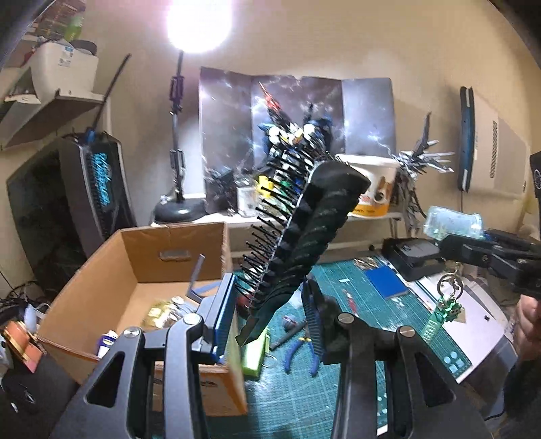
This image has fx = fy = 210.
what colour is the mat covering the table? the mat is a teal green.
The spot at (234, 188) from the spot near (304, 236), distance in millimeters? Approximately 442 mm.
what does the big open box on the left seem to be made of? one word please cardboard
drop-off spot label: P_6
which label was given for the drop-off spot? the drop-off spot is labelled P_6.
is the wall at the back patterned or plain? the back wall looks plain.
